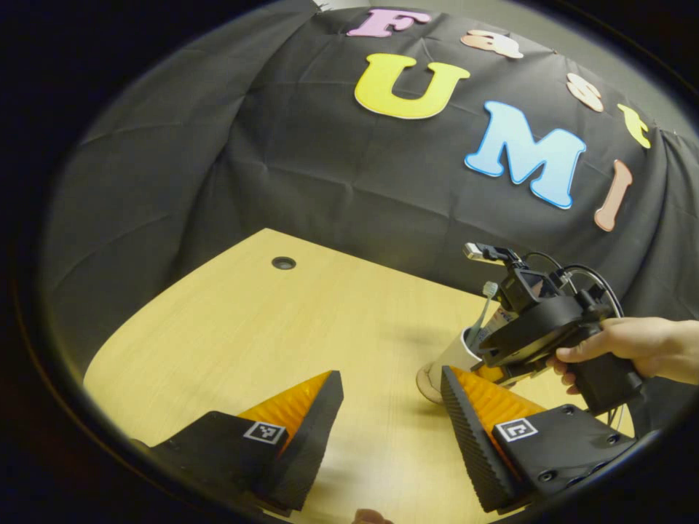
**How far away from the viewer does the surface at [315, 248] sit (inches)? Digits only.**
27.5

**From the camera's viewpoint, is the surface at [507, 182] closer in than the surface at [335, 405]? Reply YES or NO.**
NO

**Which has the larger distance to the camera, the surface at [477, 402] or the surface at [425, 223]?**
surface at [425, 223]

**Is the surface at [309, 124] further away from the camera than the surface at [416, 350]? Reply YES or NO.**
YES

**Length of the straight line joining the surface at [335, 405] and the surface at [315, 248] (inches)? Digits only.**
23.8

